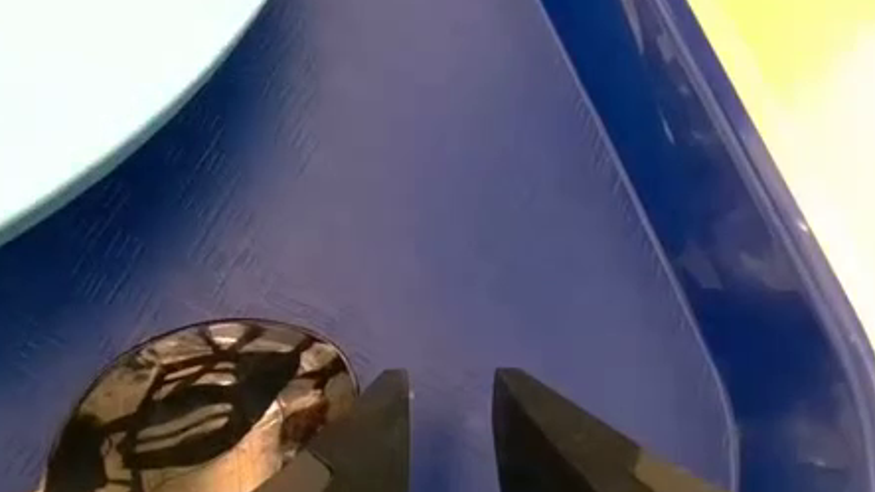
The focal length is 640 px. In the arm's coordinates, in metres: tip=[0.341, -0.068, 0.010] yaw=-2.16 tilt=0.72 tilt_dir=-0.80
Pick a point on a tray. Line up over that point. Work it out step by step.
Tray: pixel (581, 222)
Spot straight below the gripper: (424, 407)
Gap right in the image ≈ 0.038 m
Gap up in the image ≈ 0.044 m
Image right, in the arm's axes = (cos(yaw), sin(yaw)) = (cos(-2.16), sin(-2.16)) = (-0.556, -0.831)
Image up, in the arm's axes = (-sin(yaw), cos(yaw)) = (0.831, -0.556)
Move = gap right * image right + gap up * image up = 0.038 * (-0.556, -0.831) + 0.044 * (0.831, -0.556) = (0.015, -0.056) m
New position = tip + move = (0.341, -0.068) + (0.015, -0.056) = (0.356, -0.124) m
Length of the move = sqrt(0.015^2 + (-0.056)^2) = 0.058 m
Lined up before moving (within 0.02 m)? 0.058 >= 0.02, so no
